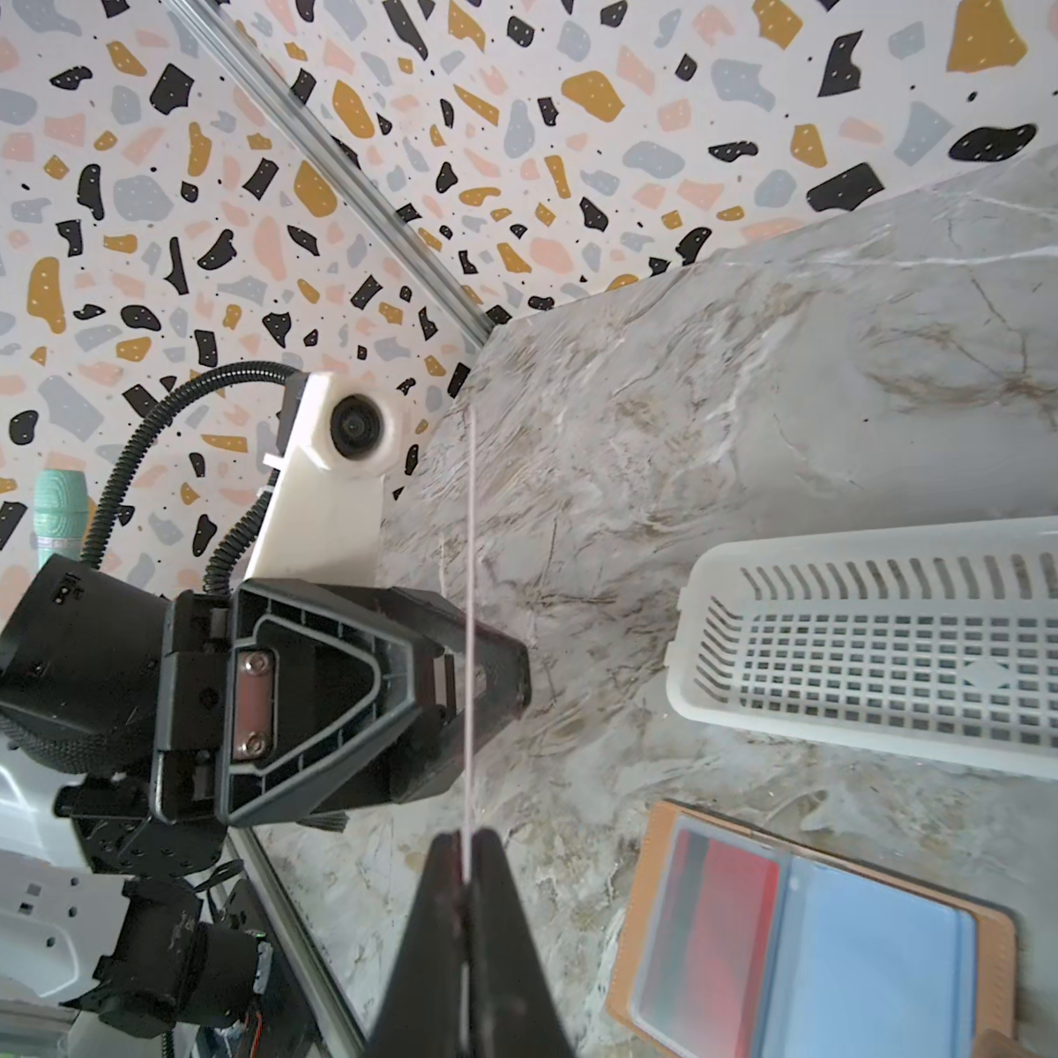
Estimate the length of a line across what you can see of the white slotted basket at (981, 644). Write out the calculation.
True span ≈ 10.7 cm
Edges: (991, 768), (1031, 518)
Span in pixels = sqrt((1031 - 991)^2 + (768 - 518)^2) = 253 px
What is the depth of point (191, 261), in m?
0.733
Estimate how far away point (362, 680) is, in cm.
18.8
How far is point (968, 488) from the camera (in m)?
0.325
